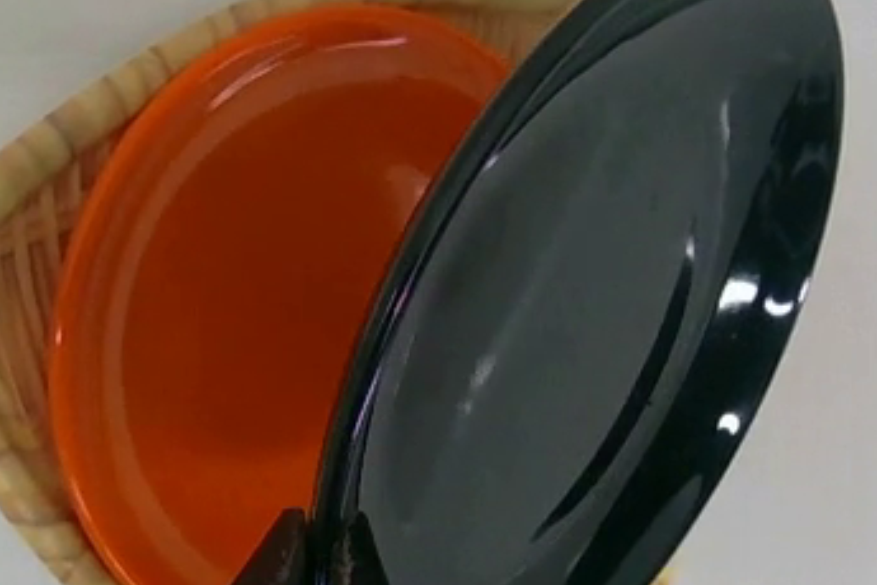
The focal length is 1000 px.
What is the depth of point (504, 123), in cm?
13.1
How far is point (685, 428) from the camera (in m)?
0.212
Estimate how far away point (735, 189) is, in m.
0.186
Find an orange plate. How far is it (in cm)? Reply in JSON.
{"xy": [247, 212], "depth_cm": 21.5}
